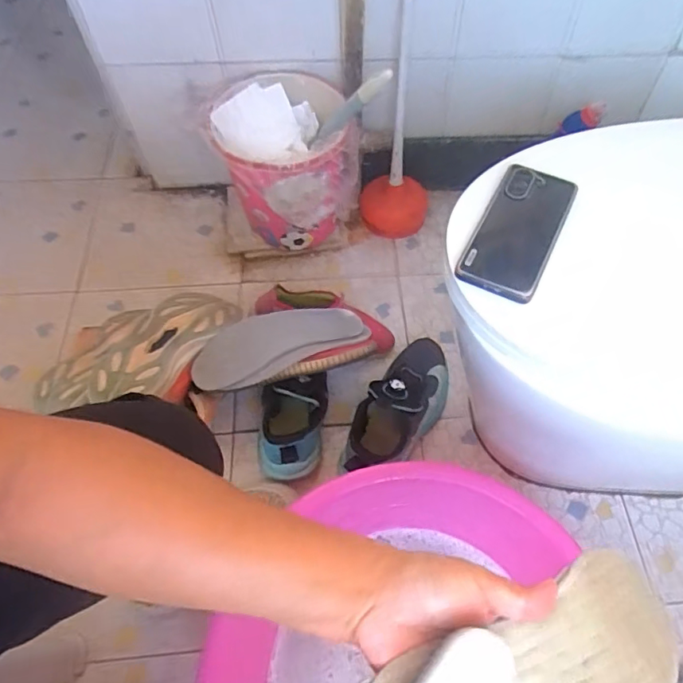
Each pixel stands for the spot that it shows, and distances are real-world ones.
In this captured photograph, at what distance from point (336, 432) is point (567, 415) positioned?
0.417m

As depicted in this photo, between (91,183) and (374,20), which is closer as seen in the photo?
(374,20)

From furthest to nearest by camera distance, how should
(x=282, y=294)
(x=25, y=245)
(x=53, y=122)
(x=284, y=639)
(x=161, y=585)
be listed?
(x=53, y=122) → (x=25, y=245) → (x=282, y=294) → (x=284, y=639) → (x=161, y=585)

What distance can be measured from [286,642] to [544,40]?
3.328ft

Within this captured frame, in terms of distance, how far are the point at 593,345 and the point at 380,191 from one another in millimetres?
580

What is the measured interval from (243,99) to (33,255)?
1.817ft

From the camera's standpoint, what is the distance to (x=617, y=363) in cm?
55.7

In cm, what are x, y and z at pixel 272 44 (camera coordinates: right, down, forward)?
(-16.6, -73.3, 131.7)

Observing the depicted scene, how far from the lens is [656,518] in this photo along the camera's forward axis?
78.3 centimetres

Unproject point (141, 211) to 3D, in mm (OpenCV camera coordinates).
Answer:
(-412, -272, 1141)

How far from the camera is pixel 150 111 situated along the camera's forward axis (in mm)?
994

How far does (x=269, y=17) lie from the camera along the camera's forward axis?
47.80 inches

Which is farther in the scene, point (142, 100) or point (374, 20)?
point (142, 100)

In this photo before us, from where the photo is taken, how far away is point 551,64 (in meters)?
0.933

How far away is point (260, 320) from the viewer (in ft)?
2.707

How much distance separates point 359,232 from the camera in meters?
1.079

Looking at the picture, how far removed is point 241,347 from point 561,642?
59.3cm

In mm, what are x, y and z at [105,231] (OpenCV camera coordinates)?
(-478, -227, 1129)

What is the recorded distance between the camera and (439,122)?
1033 mm

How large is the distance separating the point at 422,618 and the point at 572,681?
94 mm

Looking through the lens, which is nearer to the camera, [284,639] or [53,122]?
[284,639]

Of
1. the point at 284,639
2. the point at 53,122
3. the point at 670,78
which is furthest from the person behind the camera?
the point at 53,122

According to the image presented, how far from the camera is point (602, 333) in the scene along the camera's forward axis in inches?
22.16
